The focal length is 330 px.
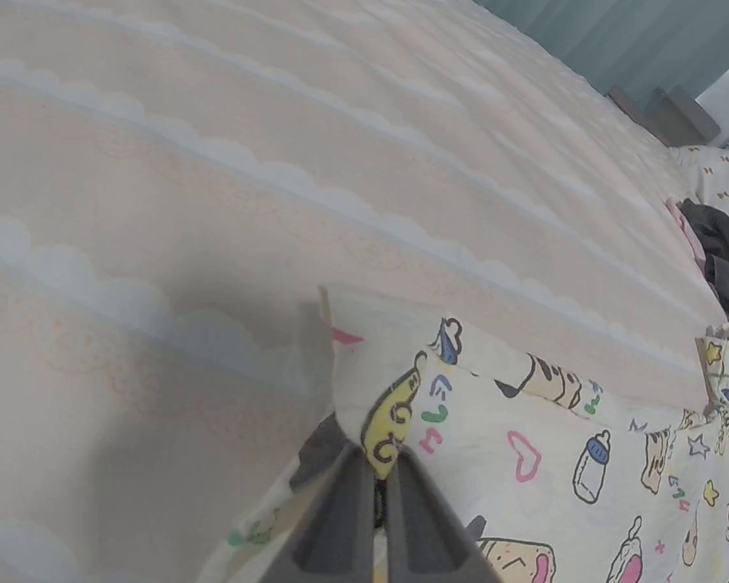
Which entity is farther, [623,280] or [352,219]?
[623,280]

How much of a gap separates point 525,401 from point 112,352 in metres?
0.15

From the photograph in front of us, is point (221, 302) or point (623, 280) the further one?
point (623, 280)

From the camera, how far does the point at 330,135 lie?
0.537 feet

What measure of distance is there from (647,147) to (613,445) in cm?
95.0

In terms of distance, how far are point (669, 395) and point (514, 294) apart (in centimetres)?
17.4

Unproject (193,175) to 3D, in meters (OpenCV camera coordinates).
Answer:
(-0.069, -0.045, 0.121)

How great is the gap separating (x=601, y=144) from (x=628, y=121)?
61.0 cm

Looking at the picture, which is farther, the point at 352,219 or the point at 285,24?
the point at 285,24

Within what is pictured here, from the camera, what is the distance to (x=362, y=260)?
135 mm

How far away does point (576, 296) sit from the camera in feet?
0.62

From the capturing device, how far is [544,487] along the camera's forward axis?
0.12m

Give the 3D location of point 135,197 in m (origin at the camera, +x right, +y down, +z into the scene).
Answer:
(-0.085, -0.033, 0.107)

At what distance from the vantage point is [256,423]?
0.303 ft

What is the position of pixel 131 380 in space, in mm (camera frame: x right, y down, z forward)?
(-66, 26, 84)

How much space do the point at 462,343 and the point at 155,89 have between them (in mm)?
182

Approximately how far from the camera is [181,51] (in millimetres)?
151

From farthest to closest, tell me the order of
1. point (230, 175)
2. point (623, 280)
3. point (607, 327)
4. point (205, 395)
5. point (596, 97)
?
point (596, 97), point (623, 280), point (607, 327), point (230, 175), point (205, 395)

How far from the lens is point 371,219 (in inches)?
5.80

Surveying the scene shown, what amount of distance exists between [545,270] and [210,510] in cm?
19.9

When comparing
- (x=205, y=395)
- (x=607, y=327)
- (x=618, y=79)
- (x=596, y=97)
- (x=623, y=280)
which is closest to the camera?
(x=205, y=395)

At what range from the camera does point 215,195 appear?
121 millimetres

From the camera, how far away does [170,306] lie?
9.7 centimetres
